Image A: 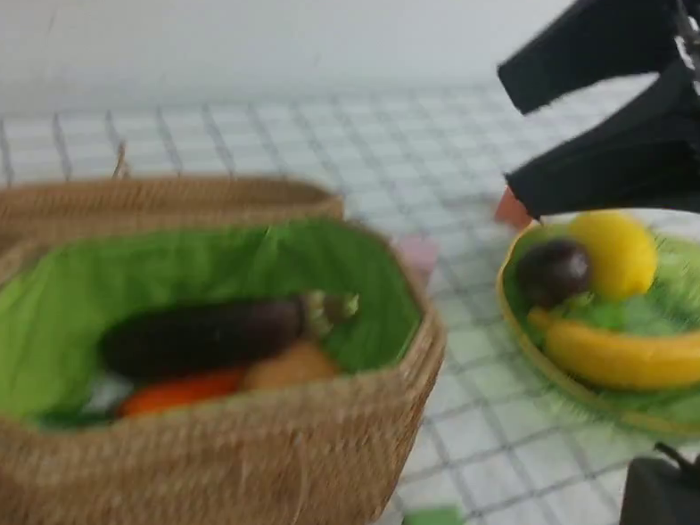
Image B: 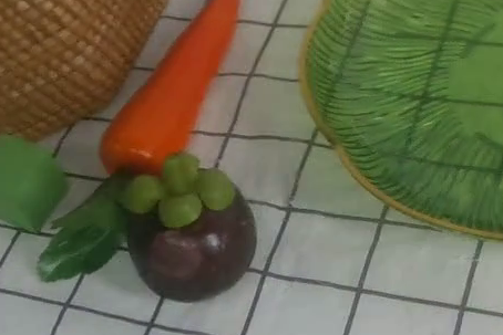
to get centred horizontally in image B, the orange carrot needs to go right.
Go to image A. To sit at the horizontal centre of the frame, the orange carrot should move right.
